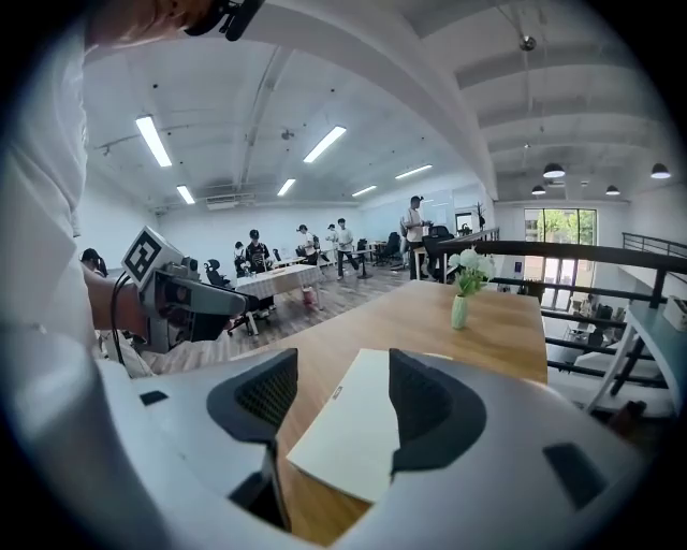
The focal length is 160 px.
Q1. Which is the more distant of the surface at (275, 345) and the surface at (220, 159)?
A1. the surface at (220, 159)

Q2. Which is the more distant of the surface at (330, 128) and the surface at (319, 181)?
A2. the surface at (319, 181)

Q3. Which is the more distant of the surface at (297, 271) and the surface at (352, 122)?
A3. the surface at (352, 122)

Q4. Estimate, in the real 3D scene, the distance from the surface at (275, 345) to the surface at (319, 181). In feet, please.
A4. 20.4 ft

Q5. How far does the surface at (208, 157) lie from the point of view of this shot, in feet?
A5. 7.9 ft

